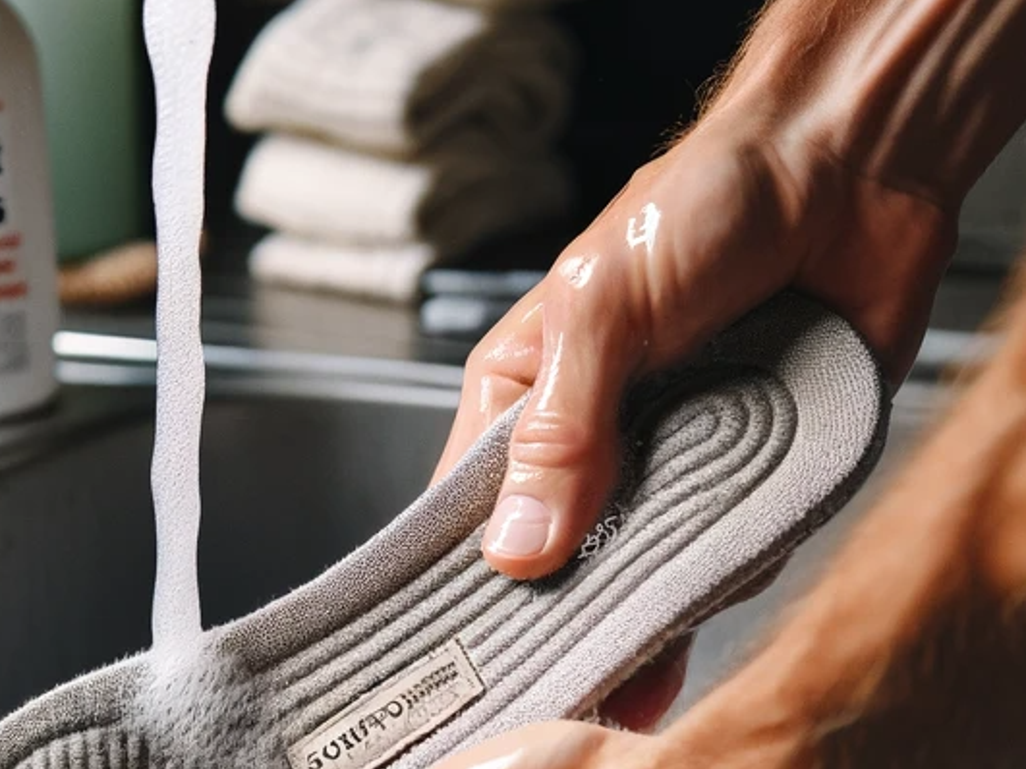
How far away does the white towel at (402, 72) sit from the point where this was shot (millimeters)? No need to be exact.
about 986 mm

